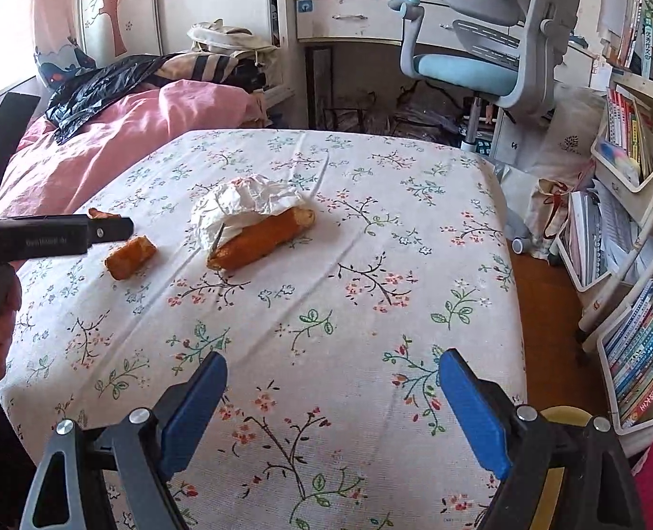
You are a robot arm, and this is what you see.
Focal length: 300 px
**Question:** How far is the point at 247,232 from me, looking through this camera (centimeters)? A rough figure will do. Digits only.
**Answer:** 21

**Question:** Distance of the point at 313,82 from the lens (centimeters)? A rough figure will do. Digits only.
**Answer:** 115

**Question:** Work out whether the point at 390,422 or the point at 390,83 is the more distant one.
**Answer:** point at 390,83

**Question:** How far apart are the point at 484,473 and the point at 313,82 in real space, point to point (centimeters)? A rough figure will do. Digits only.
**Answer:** 141

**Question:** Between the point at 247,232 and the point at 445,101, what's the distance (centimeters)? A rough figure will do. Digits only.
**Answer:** 155

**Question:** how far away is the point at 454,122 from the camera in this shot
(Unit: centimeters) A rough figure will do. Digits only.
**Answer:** 127

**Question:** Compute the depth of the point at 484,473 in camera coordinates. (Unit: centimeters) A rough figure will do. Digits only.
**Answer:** 9

